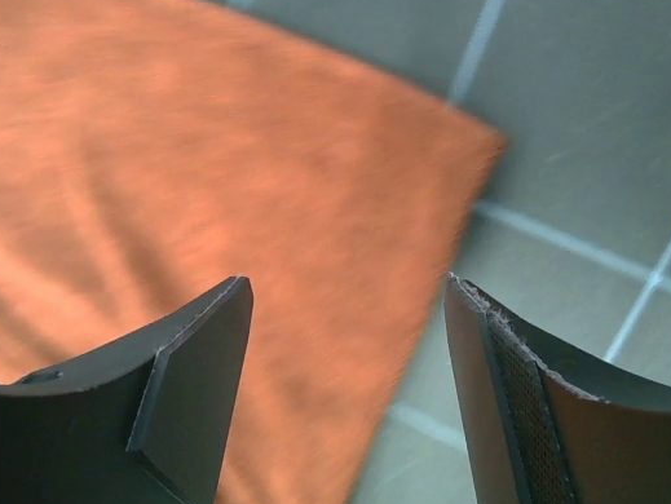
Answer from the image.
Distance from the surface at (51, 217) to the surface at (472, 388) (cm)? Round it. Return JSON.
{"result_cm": 26}
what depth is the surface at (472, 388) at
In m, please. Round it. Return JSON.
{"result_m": 0.12}
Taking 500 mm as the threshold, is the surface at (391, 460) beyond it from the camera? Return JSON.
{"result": false}
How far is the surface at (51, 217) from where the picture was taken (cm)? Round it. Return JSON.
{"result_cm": 29}
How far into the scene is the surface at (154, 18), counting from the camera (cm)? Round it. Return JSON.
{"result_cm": 25}
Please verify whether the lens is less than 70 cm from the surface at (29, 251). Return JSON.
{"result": true}
